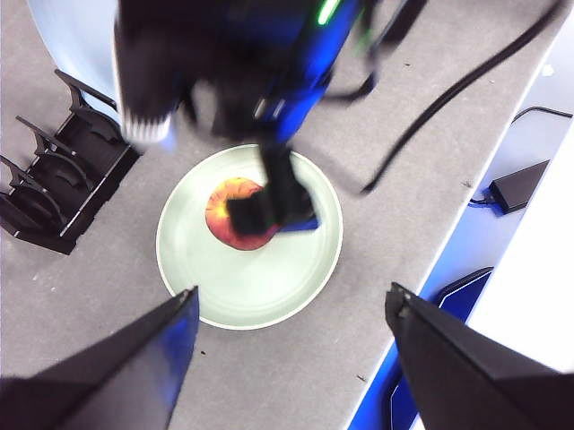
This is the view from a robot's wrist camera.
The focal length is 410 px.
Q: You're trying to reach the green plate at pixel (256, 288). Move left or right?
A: Left
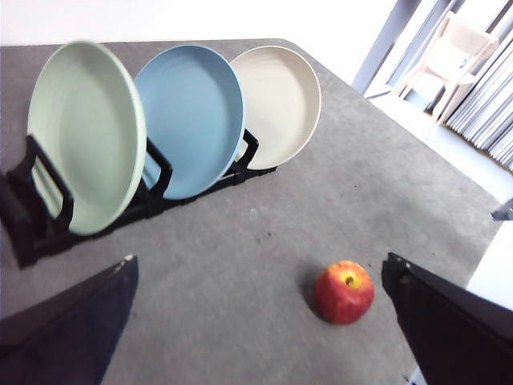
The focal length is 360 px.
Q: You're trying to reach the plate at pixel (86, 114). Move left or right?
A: Left
